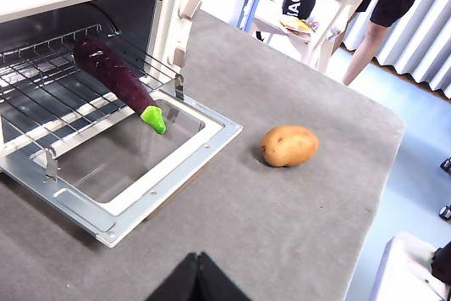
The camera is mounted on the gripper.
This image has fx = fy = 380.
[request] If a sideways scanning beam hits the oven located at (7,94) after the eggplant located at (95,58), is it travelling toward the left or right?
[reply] left
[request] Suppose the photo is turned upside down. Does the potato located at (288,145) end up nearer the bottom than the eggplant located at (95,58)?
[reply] no
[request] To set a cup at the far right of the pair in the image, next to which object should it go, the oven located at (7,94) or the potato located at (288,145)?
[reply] the potato
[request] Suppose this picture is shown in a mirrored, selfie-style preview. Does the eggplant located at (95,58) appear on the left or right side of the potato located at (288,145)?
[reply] right
